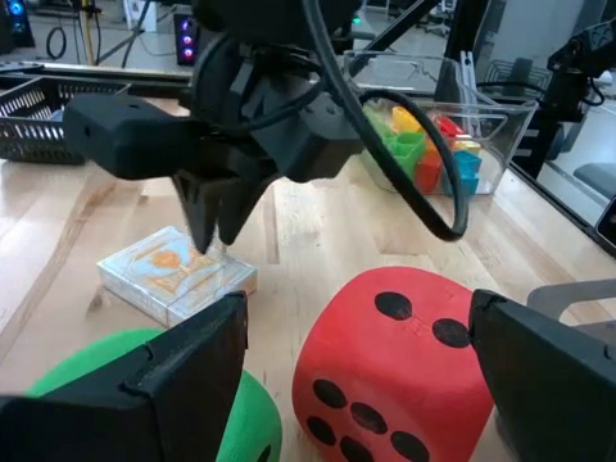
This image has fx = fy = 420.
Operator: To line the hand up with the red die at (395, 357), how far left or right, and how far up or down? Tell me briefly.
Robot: Approximately 0.018 m to the right and 0.046 m down.
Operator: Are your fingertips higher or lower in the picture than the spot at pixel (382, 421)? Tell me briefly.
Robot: The fingertips are higher in the picture.
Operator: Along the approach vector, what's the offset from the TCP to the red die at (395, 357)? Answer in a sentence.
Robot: That'd be 0.041 m.
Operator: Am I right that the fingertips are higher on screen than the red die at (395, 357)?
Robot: Yes.
